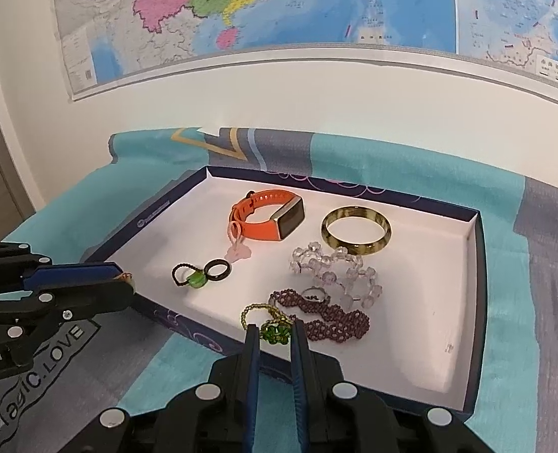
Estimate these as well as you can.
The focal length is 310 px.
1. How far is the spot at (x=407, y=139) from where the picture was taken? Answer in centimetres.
approx. 31.8 centimetres
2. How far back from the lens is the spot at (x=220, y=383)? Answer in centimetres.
approx. 8.3 centimetres
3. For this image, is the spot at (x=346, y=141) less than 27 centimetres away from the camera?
no
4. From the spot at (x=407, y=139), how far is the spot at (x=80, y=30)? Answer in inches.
approx. 25.7 inches
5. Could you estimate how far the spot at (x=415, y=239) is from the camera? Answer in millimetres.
approx. 251 millimetres
